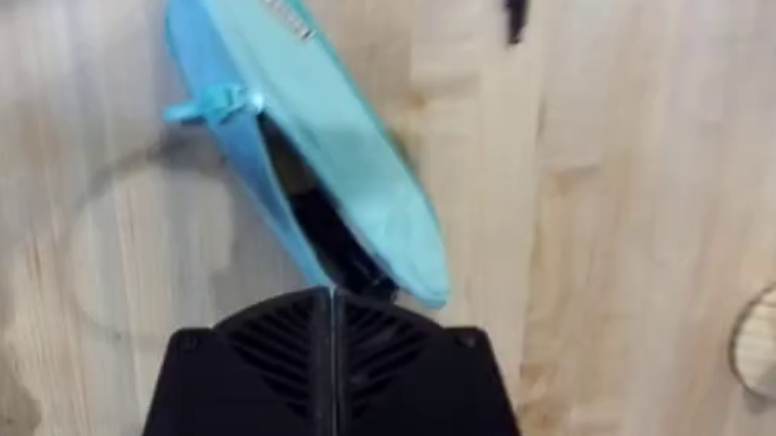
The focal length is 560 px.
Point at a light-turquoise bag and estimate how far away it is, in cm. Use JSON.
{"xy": [277, 101], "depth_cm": 26.7}
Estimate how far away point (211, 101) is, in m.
0.264
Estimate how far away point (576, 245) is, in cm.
40.2
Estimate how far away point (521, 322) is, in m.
0.413
